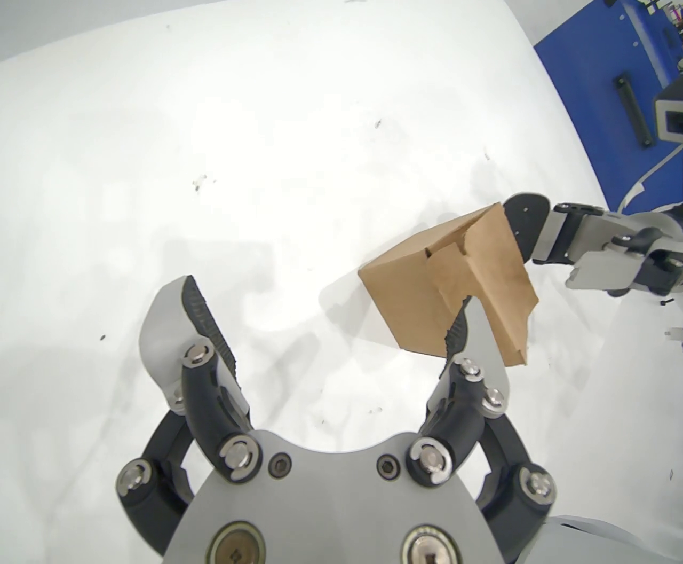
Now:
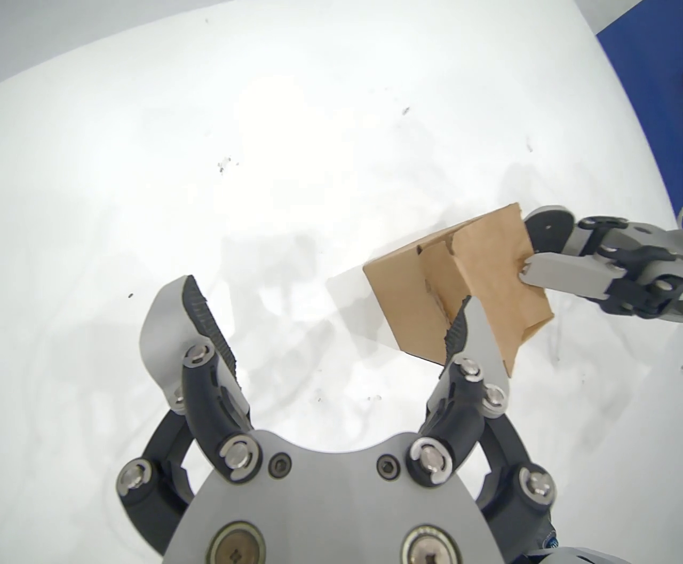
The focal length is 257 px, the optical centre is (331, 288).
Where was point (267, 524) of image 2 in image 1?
on the gripper
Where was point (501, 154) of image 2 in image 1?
[467, 155]
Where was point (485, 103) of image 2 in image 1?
[449, 107]
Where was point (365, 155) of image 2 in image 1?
[345, 158]
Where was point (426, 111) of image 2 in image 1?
[398, 116]
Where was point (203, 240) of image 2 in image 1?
[186, 252]
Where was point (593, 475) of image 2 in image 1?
[568, 444]
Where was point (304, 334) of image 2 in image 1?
[301, 342]
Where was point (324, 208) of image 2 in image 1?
[310, 213]
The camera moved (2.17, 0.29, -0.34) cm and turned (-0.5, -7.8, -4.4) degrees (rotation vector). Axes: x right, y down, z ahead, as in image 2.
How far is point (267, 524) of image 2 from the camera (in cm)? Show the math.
Same point in image 1: it moves with the camera, so can't triangulate
Depth by eye ≈ 5.0 cm
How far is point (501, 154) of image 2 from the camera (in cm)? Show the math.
Same point in image 1: (467, 155)
Lens distortion: too large to triangulate
Depth by eye ≈ 26.6 cm
